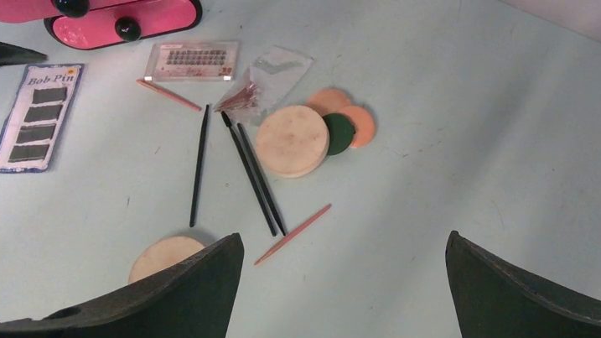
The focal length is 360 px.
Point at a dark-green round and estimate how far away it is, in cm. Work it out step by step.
Pixel: (342, 130)
Endpoints: (337, 113), (342, 151)
Size in pixels = sqrt((342 - 337)^2 + (151 - 113)^2) = 38 px
Real size ≈ 4.7 cm
Depth = focal length * real size / size in pixels = 360 * 4.7 / 38 = 44.5 cm
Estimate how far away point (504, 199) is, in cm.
41.3
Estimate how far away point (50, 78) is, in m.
0.49
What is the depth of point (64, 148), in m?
0.45
